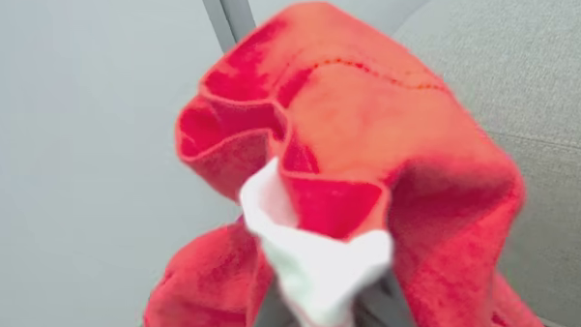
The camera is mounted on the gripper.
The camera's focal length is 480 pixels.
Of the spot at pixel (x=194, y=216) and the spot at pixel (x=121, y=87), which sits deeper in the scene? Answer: The spot at pixel (x=194, y=216)
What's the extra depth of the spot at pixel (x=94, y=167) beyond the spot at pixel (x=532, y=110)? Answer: 6.8 inches
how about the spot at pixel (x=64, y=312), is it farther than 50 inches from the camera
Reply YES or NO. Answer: NO
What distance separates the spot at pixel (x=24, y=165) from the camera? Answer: 20.9 inches
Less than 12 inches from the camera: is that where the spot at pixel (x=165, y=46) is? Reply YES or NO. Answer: NO
